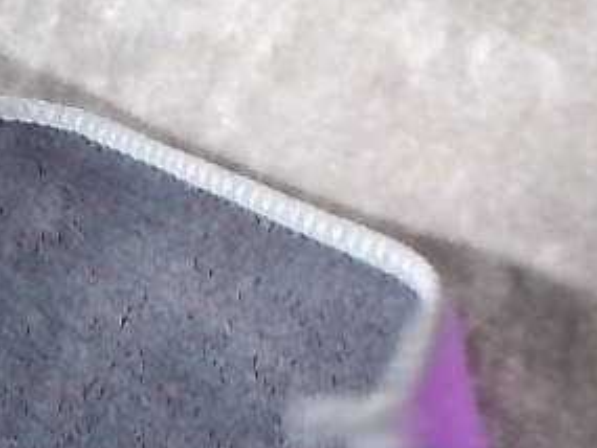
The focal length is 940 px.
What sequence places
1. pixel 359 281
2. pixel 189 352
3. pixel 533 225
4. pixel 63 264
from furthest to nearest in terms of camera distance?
pixel 63 264, pixel 189 352, pixel 359 281, pixel 533 225

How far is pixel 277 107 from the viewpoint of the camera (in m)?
0.205

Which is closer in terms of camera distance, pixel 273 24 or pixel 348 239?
pixel 348 239

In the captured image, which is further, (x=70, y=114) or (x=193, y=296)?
(x=70, y=114)

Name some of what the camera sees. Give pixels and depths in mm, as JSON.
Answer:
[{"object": "cloth", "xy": [80, 436], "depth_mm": 215}]

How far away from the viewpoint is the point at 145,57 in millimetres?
243

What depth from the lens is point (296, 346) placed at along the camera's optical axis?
0.181 m

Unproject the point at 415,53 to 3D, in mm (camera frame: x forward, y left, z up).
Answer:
(183, -23, 33)

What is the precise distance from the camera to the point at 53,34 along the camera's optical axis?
0.276m

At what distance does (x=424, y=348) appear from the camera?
14.9 cm

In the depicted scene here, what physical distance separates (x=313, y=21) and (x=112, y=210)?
67mm

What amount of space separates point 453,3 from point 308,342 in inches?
2.76

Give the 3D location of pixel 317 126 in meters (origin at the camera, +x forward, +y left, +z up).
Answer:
(0.196, -0.004, 0.020)

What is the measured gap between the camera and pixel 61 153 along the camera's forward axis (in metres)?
0.247

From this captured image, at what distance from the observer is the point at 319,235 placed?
18.5 cm

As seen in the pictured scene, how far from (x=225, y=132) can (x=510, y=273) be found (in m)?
0.084

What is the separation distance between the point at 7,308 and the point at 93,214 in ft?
0.117

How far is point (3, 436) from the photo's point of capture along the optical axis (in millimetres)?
233
